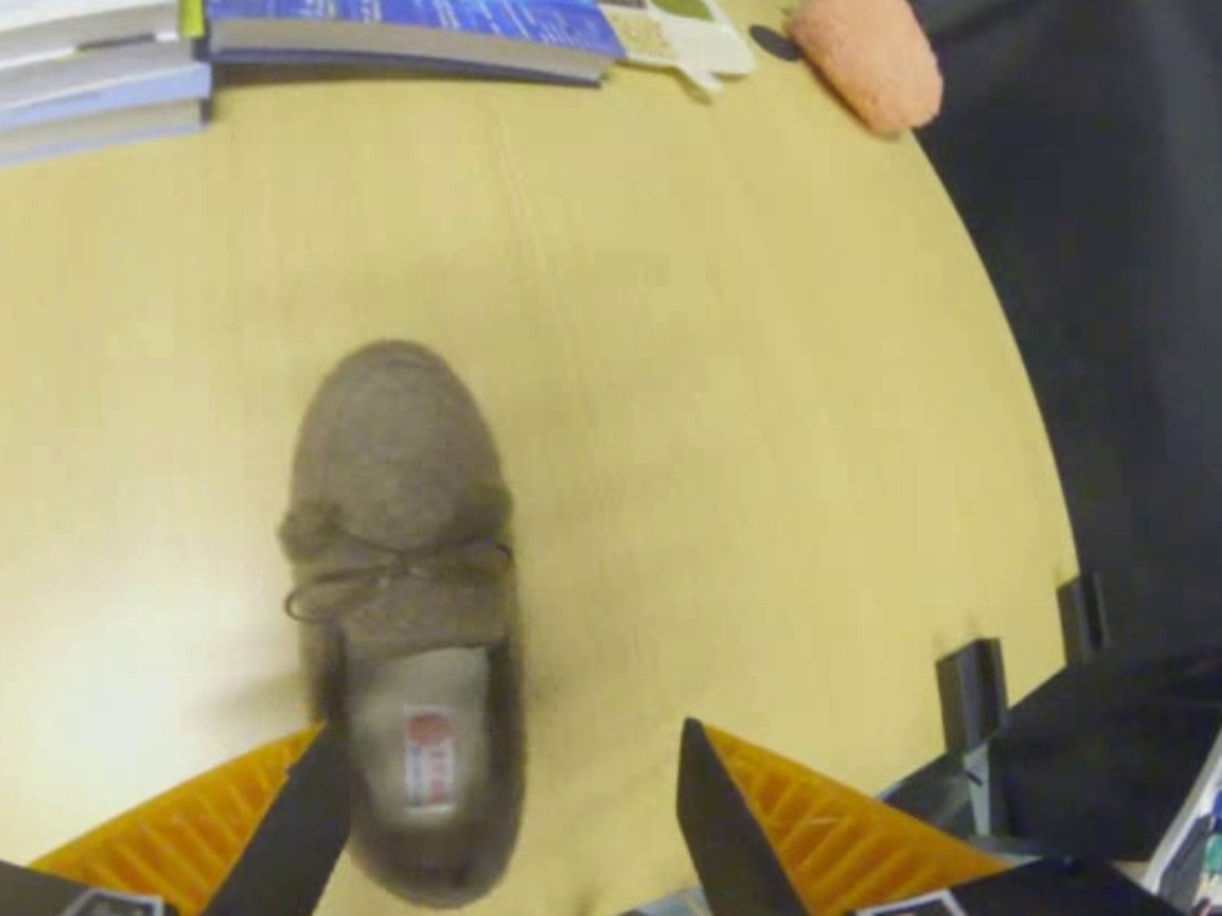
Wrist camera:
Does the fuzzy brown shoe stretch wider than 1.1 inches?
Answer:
Yes.
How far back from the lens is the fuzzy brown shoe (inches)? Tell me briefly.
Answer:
Looks like 9 inches.
